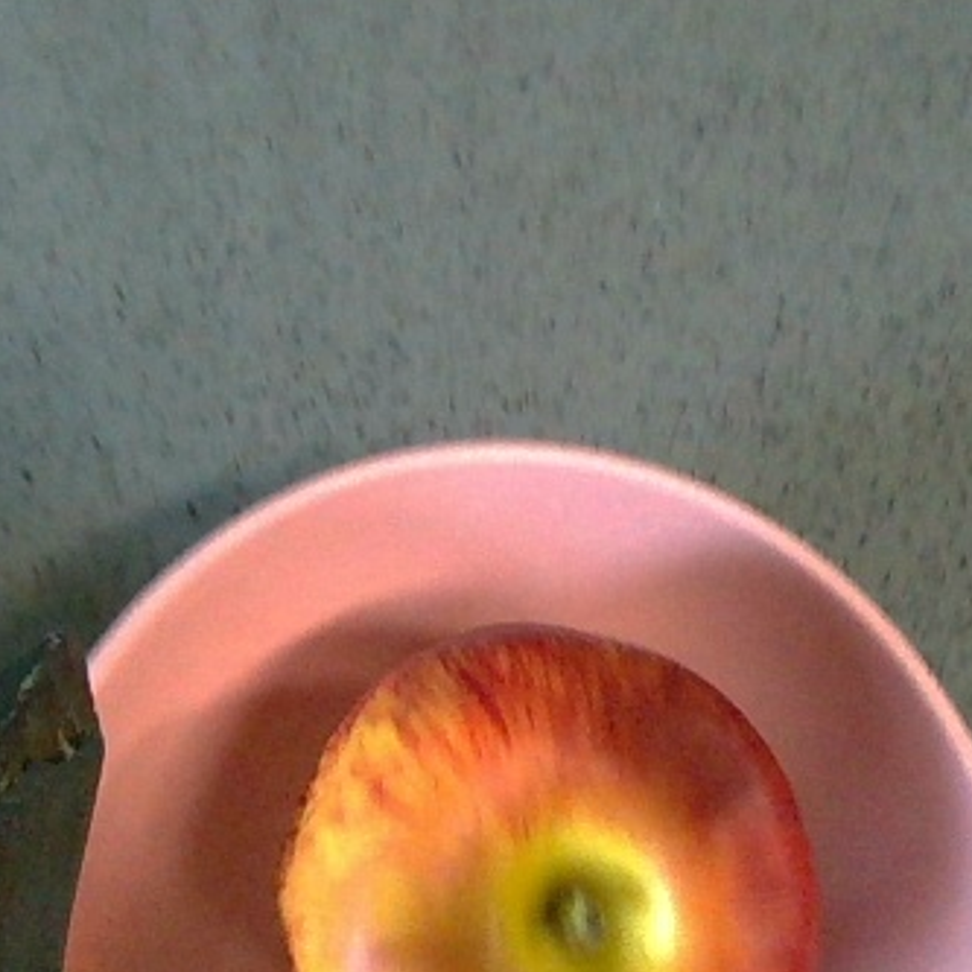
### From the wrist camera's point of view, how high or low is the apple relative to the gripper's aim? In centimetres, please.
down 4.8cm

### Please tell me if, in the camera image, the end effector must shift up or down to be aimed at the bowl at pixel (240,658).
down

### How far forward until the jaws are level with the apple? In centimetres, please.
1.5cm

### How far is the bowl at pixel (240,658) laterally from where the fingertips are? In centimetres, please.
left 4.0cm

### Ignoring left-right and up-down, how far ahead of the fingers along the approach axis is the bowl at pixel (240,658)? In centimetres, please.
5.1cm

